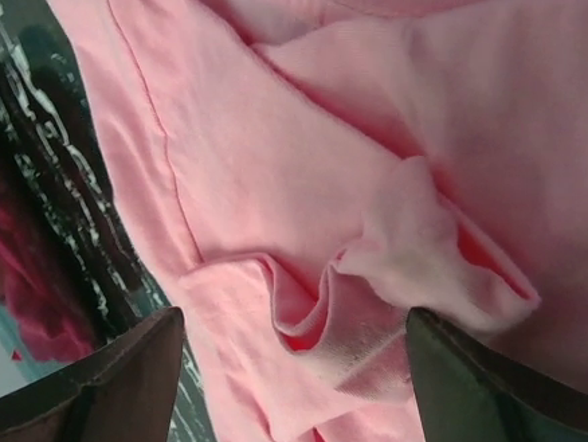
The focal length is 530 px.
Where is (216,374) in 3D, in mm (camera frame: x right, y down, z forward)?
(-38, 75, 255)

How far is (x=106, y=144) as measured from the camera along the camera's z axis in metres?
0.226

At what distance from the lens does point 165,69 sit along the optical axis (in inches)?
7.33

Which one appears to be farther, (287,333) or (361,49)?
(287,333)

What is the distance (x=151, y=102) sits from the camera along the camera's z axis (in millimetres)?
200

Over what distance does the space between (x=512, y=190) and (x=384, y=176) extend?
0.106ft

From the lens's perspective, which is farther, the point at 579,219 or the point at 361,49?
the point at 361,49

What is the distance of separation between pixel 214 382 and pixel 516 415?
0.208 meters

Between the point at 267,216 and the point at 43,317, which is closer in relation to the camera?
the point at 267,216

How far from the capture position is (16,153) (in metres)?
0.440

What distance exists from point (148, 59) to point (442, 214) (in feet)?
0.402

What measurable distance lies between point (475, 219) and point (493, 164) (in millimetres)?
14

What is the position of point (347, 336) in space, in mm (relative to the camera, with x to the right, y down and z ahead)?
(16, 34, 154)

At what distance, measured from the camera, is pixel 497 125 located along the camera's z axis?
0.109 m

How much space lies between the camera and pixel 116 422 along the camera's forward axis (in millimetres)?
91

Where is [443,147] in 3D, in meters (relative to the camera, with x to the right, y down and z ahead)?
(0.034, -0.017, 0.119)

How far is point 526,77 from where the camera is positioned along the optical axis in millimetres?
100

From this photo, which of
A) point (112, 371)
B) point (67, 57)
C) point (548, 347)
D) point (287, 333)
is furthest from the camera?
point (67, 57)

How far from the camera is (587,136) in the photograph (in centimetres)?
9.7

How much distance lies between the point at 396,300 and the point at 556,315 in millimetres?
40

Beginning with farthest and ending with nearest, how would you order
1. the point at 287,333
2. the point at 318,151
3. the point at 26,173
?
the point at 26,173 > the point at 287,333 > the point at 318,151

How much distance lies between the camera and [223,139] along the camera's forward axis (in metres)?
0.179
